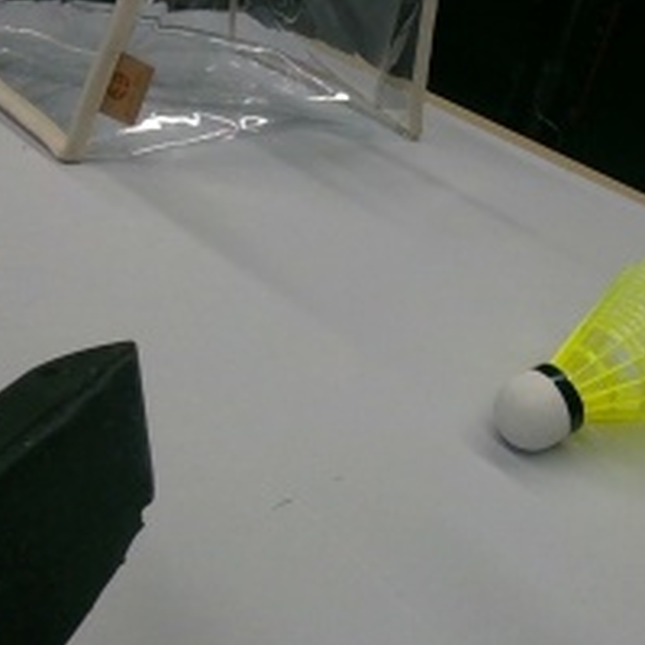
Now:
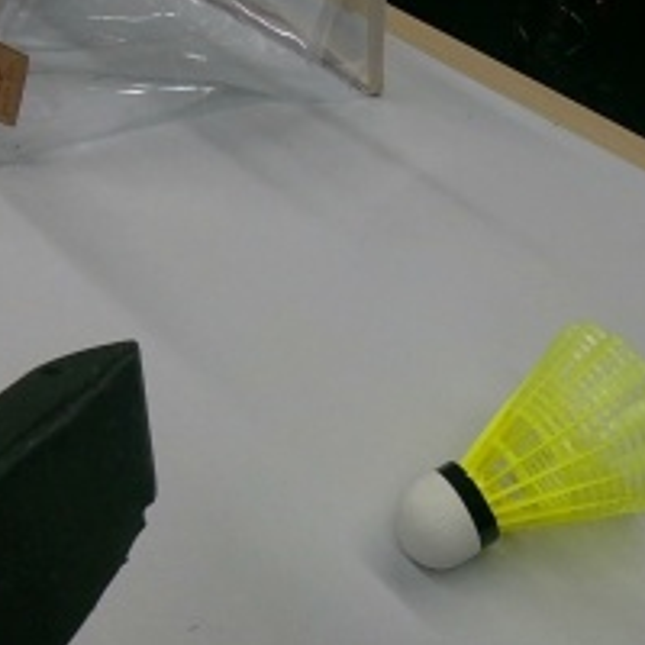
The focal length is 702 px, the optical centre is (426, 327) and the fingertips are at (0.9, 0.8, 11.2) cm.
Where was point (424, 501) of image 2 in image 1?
[524, 387]
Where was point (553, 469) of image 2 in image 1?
[627, 362]
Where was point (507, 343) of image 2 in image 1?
[557, 313]
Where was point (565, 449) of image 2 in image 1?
[636, 347]
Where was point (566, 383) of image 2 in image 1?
[632, 299]
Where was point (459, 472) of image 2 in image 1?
[551, 368]
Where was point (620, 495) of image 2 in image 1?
out of view
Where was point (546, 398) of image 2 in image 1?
[617, 311]
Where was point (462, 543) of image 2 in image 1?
[557, 422]
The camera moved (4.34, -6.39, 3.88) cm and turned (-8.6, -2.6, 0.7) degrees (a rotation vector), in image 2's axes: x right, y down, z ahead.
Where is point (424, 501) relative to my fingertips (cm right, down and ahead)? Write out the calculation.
In image 1: (524, 387)
Lens distortion: small
Without the rotation = (524, 387) rotated by (8.6, 2.6, -0.7) degrees = (557, 280)
Disparity in y = 280 − 501 = -221 px
Pixels from centre = 280 − 327 = -47 px
Depth = (focal length × move down − pixels from centre × move ahead) / disparity = (702 × (-6.39) − (-47) × 3.88) / (-221) = (-4485.78 − (-182.36)) / (-221) = -4303.42 / (-221) = 19.5 cm
Right of the camera = (x − centre x) × depth / focal length = (424 − 426) × 19.5 / 702 = -0.1 cm
Down from the camera = (y − centre y) × depth / focal length = (501 − 327) × 19.5 / 702 = 4.8 cm
From the fingertips = (right, down, depth) − fingertips = (-0.1, 4.8, 19.5) − (0.9, 0.8, 11.2) = (-1.0, 4.0, 8.3) cm
Between the fingers? no
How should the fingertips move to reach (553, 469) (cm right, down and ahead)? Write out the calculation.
In image 1: (627, 362)
Lens distortion: small
Without the rotation = (627, 362) rotated by (8.6, 2.6, -0.7) degrees = (663, 253)
Disparity in y = 253 − 469 = -216 px
Pixels from centre = 253 − 327 = -74 px
Depth = (focal length × move down − pixels from centre × move ahead) / disparity = (702 × (-6.39) − (-74) × 3.88) / (-216) = (-4485.78 − (-287.12)) / (-216) = -4198.66 / (-216) = 19.4 cm
Right of the camera = (x − centre x) × depth / focal length = (553 − 426) × 19.4 / 702 = 3.5 cm
Down from the camera = (y − centre y) × depth / focal length = (469 − 327) × 19.4 / 702 = 3.9 cm
From the fingertips = (right, down, depth) − fingertips = (3.5, 3.9, 19.4) − (0.9, 0.8, 11.2) = (2.6, 3.1, 8.2) cm
Between the fingers? no
